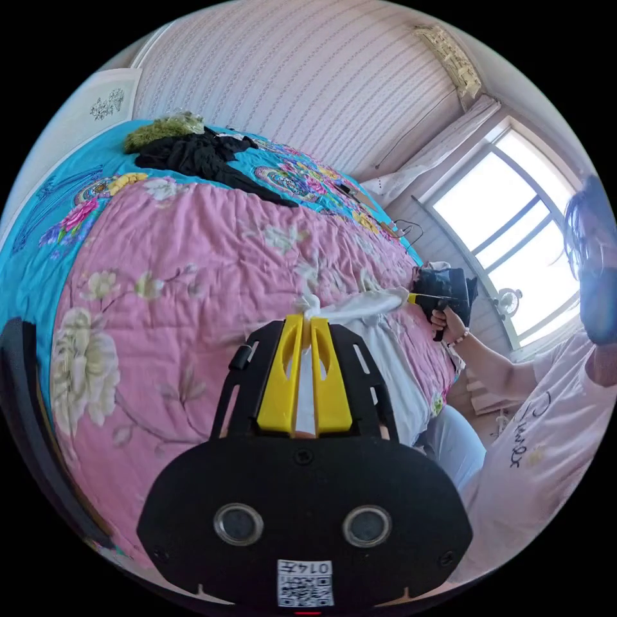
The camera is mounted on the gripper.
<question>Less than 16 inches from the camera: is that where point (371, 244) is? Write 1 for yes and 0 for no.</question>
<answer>0</answer>
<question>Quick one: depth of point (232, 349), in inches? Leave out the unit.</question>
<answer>10.5</answer>
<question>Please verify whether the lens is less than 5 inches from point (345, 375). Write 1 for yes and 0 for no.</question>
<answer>1</answer>
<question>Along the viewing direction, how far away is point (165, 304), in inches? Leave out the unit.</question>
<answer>9.5</answer>
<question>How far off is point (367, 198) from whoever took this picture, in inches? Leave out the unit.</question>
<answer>56.6</answer>
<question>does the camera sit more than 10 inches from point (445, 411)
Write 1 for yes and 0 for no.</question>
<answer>1</answer>
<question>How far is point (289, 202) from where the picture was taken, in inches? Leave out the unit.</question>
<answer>23.1</answer>
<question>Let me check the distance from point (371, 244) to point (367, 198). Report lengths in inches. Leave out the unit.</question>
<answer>38.9</answer>
